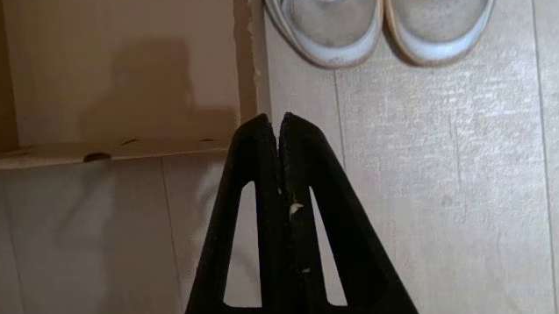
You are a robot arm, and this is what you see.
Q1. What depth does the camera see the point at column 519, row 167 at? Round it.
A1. 61 centimetres, roughly.

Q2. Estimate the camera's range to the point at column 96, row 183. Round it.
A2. Somewhere near 65 centimetres.

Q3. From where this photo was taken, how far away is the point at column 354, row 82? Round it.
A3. It's roughly 61 centimetres from the lens.

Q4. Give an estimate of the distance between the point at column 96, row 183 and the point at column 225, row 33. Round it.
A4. I'd say 23 centimetres.

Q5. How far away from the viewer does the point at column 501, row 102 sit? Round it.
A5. Maybe 60 centimetres.

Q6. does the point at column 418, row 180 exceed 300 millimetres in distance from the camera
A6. yes

